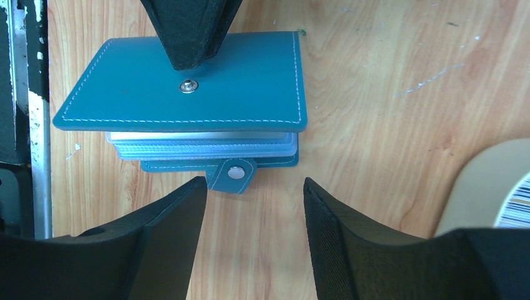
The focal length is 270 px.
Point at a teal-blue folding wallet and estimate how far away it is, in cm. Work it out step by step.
Location: (221, 130)
Opposite edges: (53, 120), (306, 110)
Apparent size = √((306 - 53)² + (120 - 110)²) = 253 px
Actual size ≈ 10.0 cm
Distance from the camera = focal length · actual size / apparent size = 270 · 10.0 / 253 = 10.7 cm
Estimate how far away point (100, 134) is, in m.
0.18
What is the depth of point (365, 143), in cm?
17.4
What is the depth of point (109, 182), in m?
0.19
